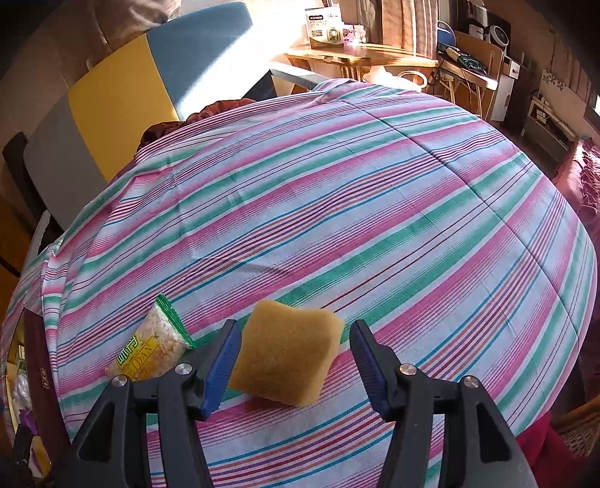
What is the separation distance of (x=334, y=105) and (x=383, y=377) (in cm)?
42.7

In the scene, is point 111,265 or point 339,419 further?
point 111,265

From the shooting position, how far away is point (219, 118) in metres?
0.348

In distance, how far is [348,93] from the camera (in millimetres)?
410

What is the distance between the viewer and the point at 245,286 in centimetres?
19.4

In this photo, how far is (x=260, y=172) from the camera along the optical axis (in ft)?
0.881

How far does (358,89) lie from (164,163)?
447 millimetres

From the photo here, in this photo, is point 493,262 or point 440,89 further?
point 440,89

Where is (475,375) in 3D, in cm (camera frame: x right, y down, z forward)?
(13.8, 8.7, 11.9)

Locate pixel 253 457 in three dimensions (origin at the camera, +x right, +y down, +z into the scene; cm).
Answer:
(-3.0, 14.0, 12.0)

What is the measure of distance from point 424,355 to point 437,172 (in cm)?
21.6

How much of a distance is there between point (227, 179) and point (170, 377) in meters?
0.256

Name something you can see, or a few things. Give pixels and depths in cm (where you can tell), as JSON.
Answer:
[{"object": "wooden side table", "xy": [360, 53]}, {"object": "striped tablecloth", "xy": [337, 210], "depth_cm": 21.8}, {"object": "tan sponge", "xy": [287, 357], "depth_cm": 12.4}]

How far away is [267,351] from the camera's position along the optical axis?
12.8 cm

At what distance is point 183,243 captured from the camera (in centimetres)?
23.1

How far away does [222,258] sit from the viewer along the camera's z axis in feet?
0.695

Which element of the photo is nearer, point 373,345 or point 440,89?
point 373,345

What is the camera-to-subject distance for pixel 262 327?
137 millimetres
